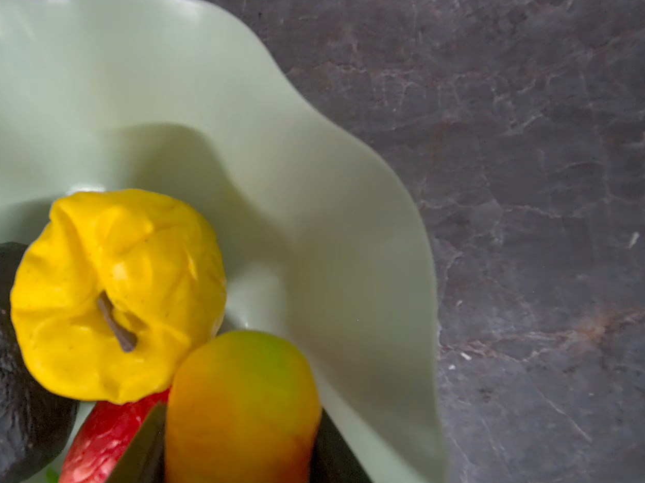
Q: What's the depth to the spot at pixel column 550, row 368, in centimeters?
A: 17.4
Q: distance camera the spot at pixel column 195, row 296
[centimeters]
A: 9.7
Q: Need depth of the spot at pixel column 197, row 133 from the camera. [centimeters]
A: 11.0
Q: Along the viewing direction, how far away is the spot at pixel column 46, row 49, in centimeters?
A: 8.8
